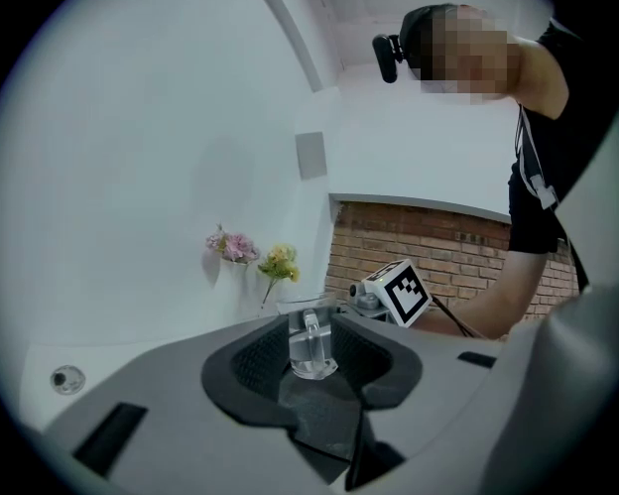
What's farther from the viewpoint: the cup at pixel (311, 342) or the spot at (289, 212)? spot at (289, 212)
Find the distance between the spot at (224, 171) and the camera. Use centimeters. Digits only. 36.5
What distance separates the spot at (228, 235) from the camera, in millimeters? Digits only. 326
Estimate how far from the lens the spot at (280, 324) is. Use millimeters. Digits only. 87
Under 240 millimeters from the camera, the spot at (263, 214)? no
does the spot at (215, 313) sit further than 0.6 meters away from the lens no
